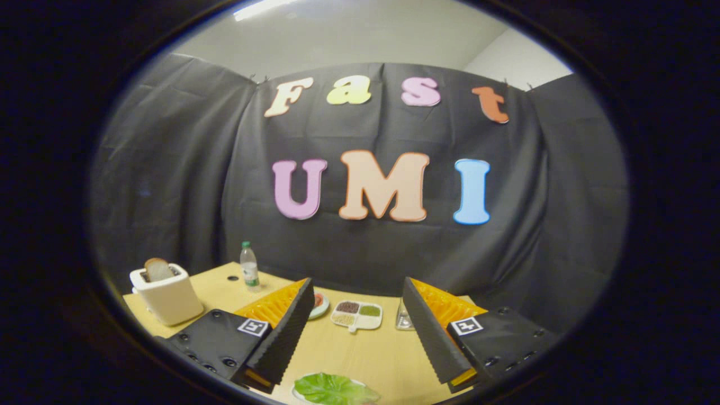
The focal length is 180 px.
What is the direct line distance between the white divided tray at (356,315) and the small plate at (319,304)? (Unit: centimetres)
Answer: ~13.7 centimetres.
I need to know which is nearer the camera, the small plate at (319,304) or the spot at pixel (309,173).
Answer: The small plate at (319,304).
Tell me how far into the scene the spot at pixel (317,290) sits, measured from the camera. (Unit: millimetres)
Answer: ~654 millimetres.
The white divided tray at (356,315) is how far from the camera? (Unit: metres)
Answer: ~0.492 metres.
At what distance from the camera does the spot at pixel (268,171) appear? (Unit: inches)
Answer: ~29.7 inches.
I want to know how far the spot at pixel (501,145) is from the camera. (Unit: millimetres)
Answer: ~565 millimetres.
